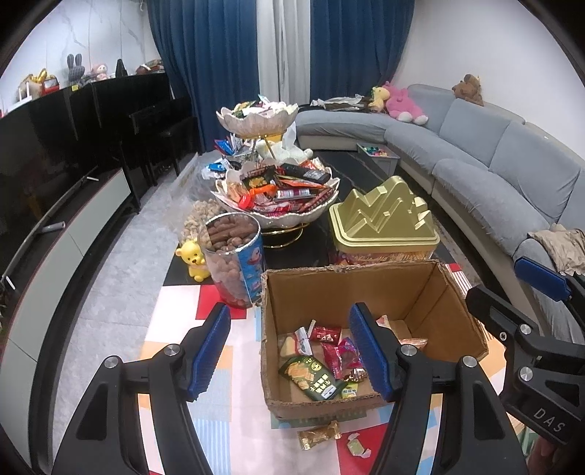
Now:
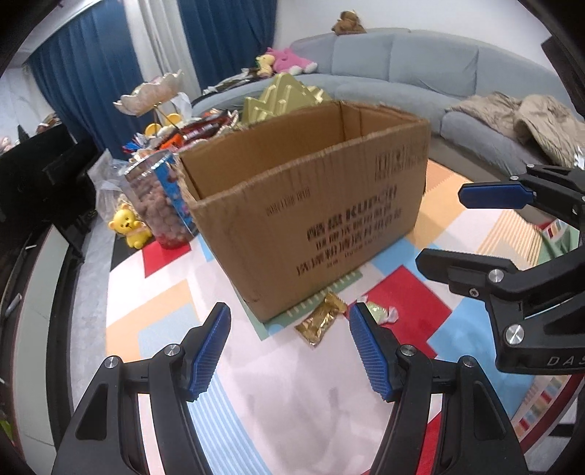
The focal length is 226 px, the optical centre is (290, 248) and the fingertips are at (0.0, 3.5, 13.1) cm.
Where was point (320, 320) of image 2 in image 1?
[317, 436]
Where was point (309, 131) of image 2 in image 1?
[396, 283]
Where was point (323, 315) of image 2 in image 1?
[320, 434]
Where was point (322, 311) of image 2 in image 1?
[321, 432]
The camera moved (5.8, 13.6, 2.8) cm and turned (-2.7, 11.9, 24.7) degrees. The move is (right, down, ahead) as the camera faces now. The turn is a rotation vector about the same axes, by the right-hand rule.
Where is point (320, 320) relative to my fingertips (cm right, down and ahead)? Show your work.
Same point in image 1: (317, 436)
Lens distortion: too large to triangulate
Depth ≈ 20.8 cm
Right of the camera ≈ 3.0 cm
Down from the camera ≈ 6.9 cm
Offset = (right, down, depth) - fingertips = (3.0, 6.9, 20.8) - (0.0, 3.5, 13.1) = (3.0, 3.4, 7.7) cm
Between the fingers? no
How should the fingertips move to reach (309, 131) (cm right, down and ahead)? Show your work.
Same point in image 1: (396, 283)
Lens distortion: too large to triangulate
Depth ≈ 26.4 cm
Right of the camera ≈ 2.5 cm
Down from the camera ≈ -15.3 cm
Offset = (right, down, depth) - fingertips = (2.5, -15.3, 26.4) - (0.0, 3.5, 13.1) = (2.5, -18.8, 13.3) cm
Between the fingers? no
